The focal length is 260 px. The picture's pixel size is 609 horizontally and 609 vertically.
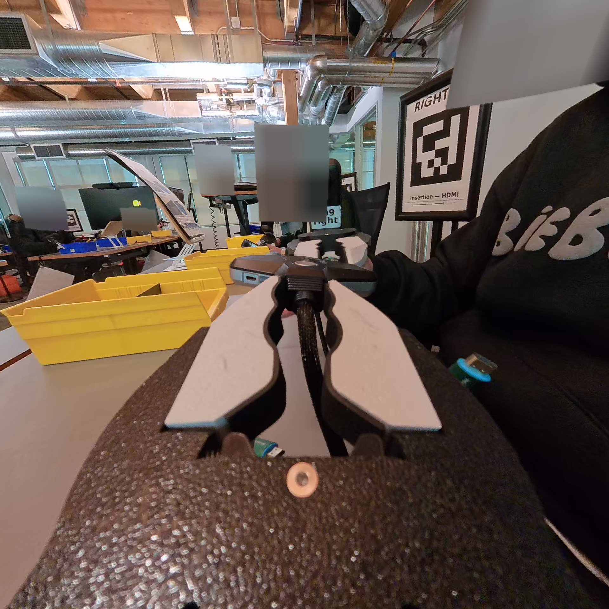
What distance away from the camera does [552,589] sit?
4.0 centimetres

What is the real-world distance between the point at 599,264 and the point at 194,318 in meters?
0.478

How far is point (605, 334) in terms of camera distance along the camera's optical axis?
0.656ft

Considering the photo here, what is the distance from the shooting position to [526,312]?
0.841 ft

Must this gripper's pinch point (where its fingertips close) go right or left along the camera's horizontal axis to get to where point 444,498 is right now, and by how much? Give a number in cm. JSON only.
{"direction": "right", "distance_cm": 2.6}

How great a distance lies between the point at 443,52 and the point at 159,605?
471.8 centimetres

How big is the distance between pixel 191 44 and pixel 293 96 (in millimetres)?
1308

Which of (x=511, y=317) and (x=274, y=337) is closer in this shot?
(x=274, y=337)

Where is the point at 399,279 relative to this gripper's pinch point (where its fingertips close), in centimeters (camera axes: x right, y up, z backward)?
(14.0, 2.6, -23.3)

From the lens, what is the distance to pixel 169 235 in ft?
15.219

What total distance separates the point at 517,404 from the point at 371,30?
3.820 meters

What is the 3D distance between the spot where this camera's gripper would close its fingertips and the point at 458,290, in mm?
346

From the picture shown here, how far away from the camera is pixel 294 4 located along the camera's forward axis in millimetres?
2769

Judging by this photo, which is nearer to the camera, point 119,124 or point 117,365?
point 117,365

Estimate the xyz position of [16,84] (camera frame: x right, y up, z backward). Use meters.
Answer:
(-4.269, 3.261, -3.793)

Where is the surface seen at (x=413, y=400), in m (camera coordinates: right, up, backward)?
(0.029, -0.026, -0.068)

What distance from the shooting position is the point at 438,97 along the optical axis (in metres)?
0.587

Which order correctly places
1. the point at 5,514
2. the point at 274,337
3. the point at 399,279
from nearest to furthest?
the point at 274,337, the point at 5,514, the point at 399,279

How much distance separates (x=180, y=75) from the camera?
9.832ft

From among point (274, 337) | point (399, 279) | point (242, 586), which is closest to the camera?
point (242, 586)

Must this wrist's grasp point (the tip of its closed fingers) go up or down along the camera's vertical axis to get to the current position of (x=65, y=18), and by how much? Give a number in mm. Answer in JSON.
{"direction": "up", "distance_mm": 3046}

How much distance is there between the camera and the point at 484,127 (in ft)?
1.709

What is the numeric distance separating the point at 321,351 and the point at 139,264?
462.8cm

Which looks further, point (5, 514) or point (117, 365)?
point (117, 365)

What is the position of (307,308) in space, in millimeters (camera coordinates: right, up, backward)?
(2, -2, -129)

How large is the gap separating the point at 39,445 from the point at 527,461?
47.0 centimetres

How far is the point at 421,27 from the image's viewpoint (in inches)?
124.02
